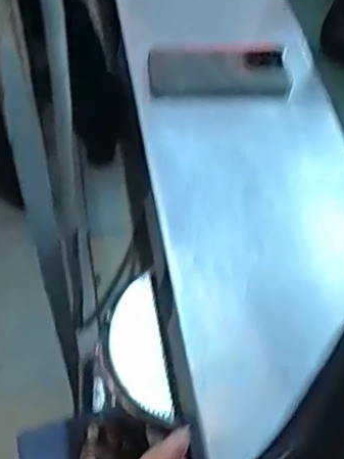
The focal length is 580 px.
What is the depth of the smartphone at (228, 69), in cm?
70.8
